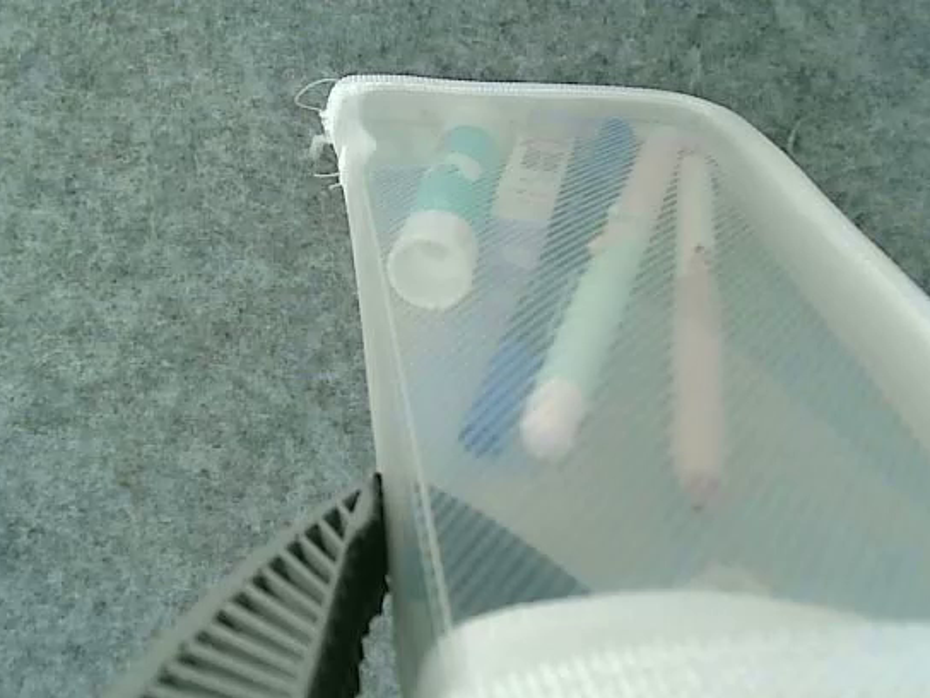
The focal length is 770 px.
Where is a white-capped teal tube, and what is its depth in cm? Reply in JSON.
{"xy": [435, 248], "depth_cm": 19.8}
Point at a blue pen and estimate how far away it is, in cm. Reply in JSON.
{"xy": [599, 166], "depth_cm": 21.7}
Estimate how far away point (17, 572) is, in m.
0.236
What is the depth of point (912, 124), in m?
0.264
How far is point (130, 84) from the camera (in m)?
0.250
